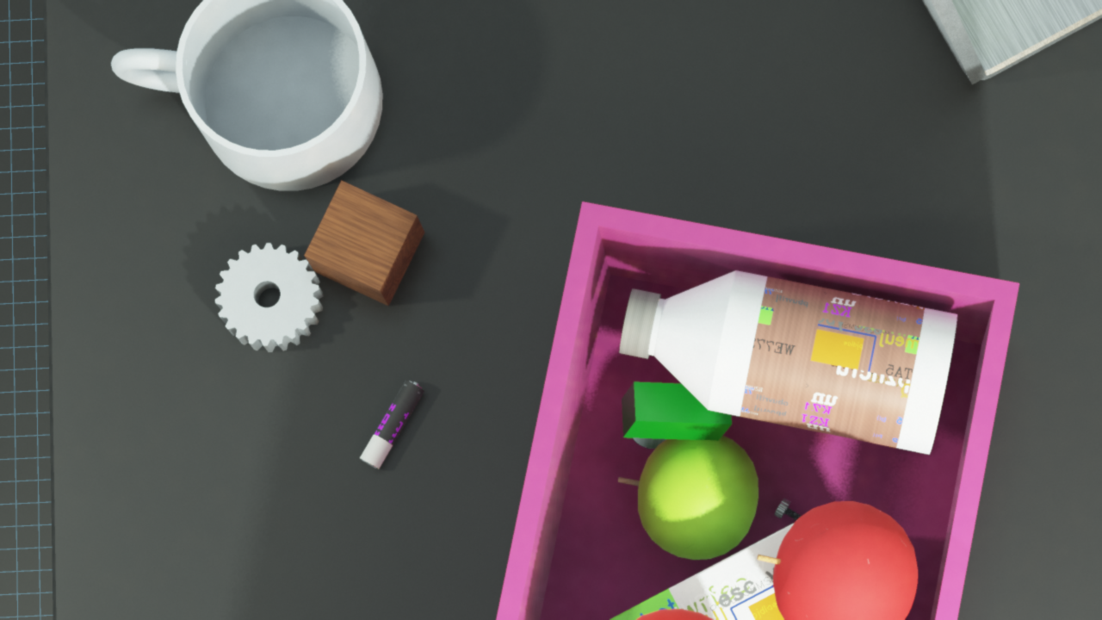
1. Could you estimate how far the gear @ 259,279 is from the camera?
6 feet.
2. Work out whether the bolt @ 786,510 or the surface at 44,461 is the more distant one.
The surface at 44,461.
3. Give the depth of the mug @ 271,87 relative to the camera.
6 feet.
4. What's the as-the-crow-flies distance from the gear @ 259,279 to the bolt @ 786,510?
1 foot.
